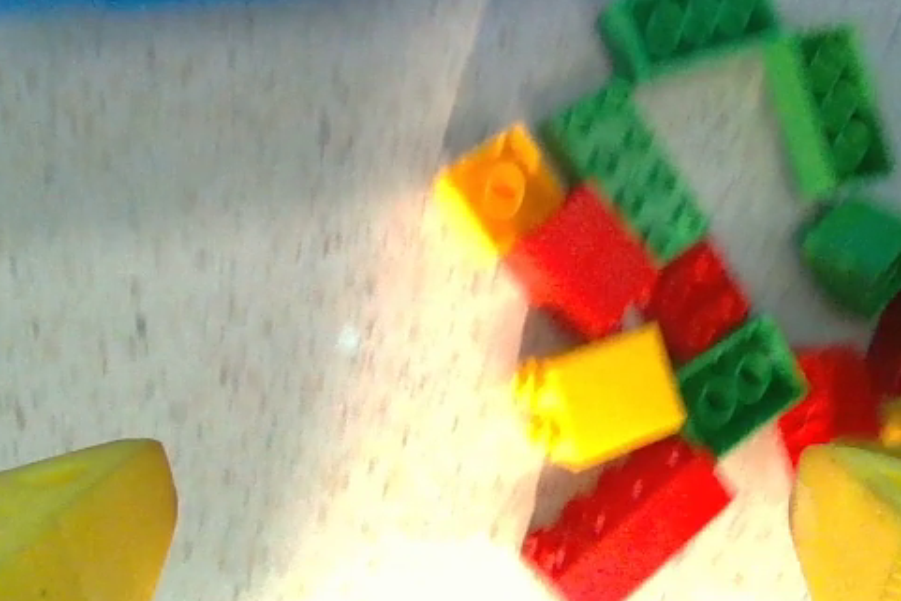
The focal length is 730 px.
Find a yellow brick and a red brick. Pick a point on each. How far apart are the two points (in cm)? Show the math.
Yellow brick: at (605, 395), depth ≈ 22.3 cm
Red brick: at (630, 527), depth ≈ 21.9 cm
Offset in the image plane ≈ 3.9 cm
Depth offset = 22.3 − 21.9 = 0.4 cm
Total distance = √(offset in the image plane² + depth offset²) = √(3.9² + 0.4²) = 3.9 cm
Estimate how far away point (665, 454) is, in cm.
22.7
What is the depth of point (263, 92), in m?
0.246
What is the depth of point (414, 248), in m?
0.250
